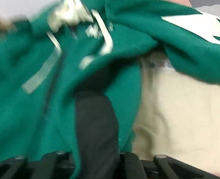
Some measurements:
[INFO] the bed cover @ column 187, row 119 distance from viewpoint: 0.251 metres
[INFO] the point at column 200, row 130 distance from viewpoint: 0.236 metres
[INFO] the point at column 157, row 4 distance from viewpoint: 0.380 metres
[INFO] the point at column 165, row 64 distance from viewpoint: 0.332 metres
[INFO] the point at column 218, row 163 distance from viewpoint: 0.198 metres
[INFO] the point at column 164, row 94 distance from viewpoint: 0.289 metres
